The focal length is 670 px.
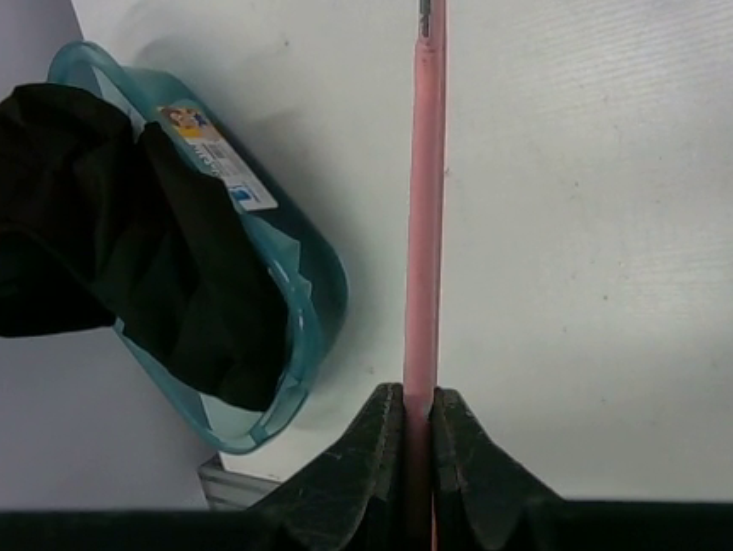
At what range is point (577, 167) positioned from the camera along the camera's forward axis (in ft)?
1.337

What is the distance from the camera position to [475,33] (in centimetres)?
42.8

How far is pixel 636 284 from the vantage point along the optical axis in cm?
40.2

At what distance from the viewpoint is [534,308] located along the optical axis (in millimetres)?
455

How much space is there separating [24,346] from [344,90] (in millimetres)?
438

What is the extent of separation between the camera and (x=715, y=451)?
0.396m

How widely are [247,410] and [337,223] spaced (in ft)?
0.612

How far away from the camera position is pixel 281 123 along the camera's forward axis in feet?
1.871

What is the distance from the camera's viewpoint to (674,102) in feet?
1.179

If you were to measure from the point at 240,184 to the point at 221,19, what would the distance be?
148mm

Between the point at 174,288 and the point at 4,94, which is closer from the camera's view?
the point at 174,288

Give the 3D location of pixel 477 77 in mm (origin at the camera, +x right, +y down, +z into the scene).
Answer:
(72, -129, 437)

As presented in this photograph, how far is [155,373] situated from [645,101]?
0.503 metres

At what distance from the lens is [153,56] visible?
2.161ft

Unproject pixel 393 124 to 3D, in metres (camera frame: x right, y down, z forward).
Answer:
(0.021, -0.109, 0.493)

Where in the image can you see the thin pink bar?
[424, 242]

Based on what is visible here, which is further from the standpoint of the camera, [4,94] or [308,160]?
[4,94]

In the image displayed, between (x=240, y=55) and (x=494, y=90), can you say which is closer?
(x=494, y=90)
